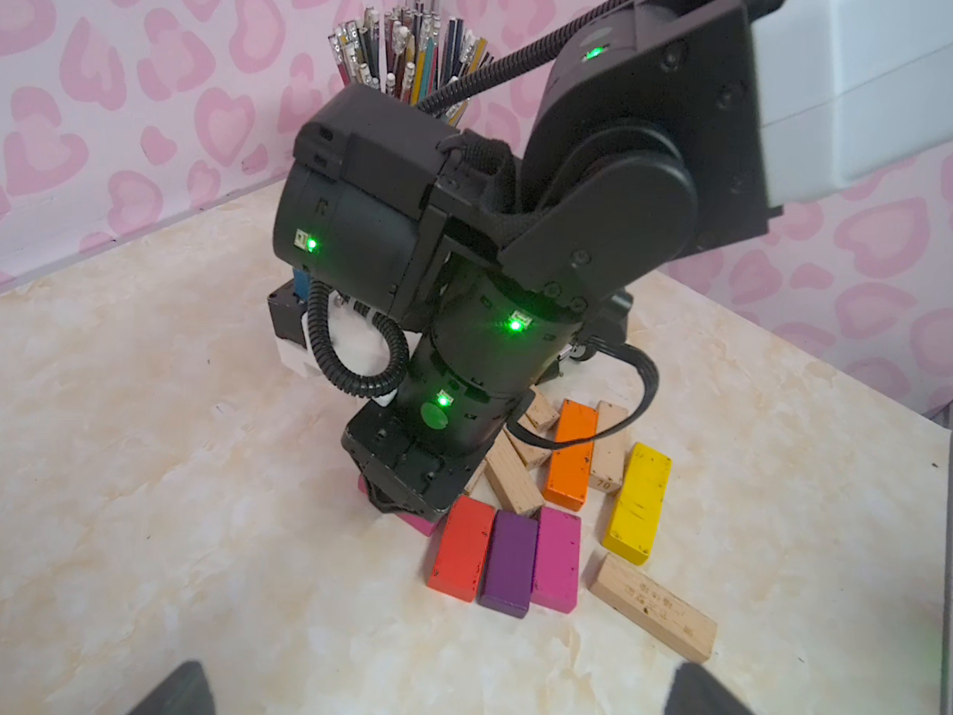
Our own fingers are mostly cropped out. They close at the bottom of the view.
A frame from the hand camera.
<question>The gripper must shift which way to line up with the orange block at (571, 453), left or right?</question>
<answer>Right</answer>
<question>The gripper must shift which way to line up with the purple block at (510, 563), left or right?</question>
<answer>Right</answer>
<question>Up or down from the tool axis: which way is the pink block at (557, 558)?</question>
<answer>Down</answer>
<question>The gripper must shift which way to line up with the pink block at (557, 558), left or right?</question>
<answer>Right</answer>
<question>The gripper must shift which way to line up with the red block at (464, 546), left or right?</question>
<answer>Right</answer>
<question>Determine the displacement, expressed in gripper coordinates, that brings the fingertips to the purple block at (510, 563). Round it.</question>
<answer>5 cm to the right, 15 cm down, 19 cm forward</answer>
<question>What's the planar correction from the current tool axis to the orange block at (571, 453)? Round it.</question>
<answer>10 cm to the right, 13 cm down</answer>
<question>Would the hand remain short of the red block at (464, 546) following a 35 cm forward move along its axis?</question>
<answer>No</answer>
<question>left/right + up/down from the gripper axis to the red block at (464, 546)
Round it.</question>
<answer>2 cm to the right, 14 cm down</answer>
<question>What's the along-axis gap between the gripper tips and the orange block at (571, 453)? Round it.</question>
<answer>Approximately 27 cm</answer>
